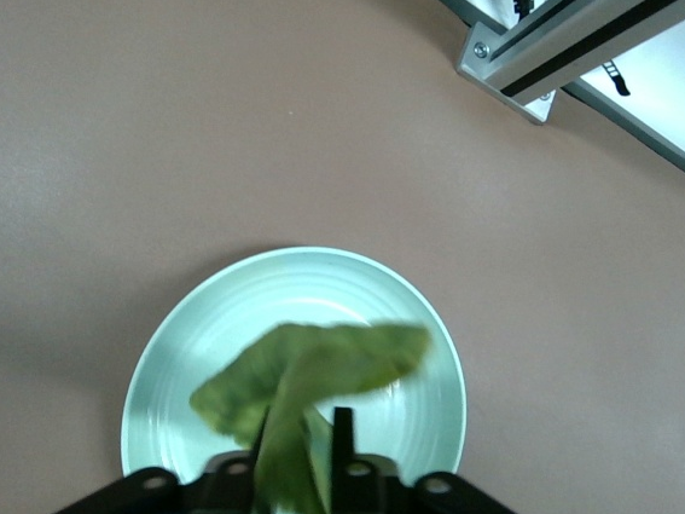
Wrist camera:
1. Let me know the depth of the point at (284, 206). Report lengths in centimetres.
29.7 cm
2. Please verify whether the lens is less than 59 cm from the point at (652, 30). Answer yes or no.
yes
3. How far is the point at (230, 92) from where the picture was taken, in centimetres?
29.0 cm
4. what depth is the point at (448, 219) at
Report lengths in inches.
13.2 in
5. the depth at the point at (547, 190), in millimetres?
365 mm
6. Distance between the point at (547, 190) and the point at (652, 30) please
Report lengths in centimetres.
13.7 cm
